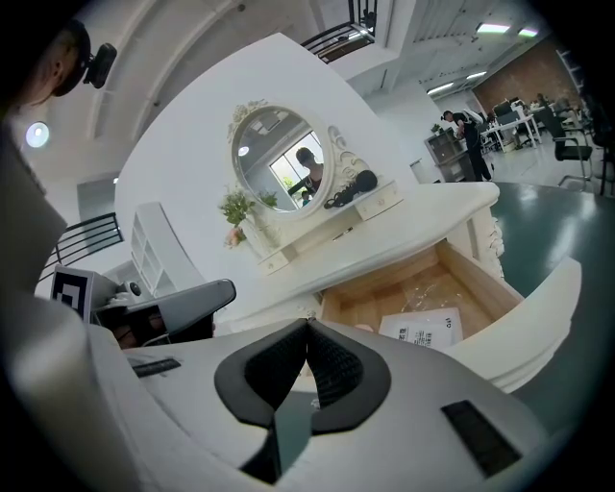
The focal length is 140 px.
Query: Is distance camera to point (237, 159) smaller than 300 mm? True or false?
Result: False
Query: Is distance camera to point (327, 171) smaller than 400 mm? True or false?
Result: False
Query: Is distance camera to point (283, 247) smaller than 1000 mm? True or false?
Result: True
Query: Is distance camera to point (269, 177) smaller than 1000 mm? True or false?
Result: True
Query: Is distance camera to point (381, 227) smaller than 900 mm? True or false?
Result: True
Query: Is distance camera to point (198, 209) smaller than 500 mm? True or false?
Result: False
